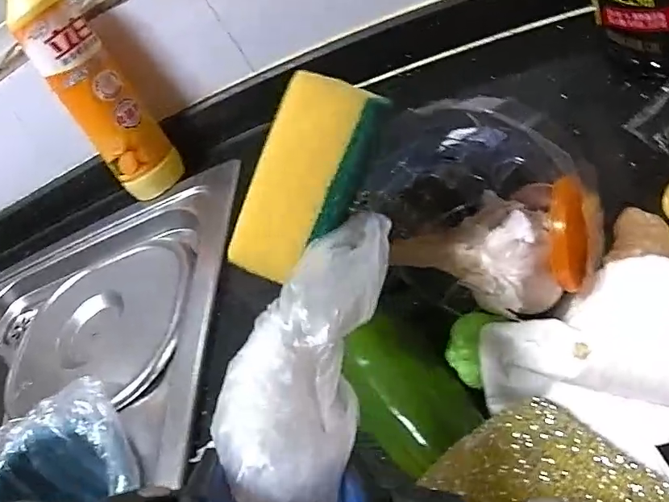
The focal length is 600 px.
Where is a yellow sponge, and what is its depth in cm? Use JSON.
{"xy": [314, 159], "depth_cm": 19.0}
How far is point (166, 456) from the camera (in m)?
0.32
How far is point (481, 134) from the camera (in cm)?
21.7
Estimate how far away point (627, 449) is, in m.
0.20
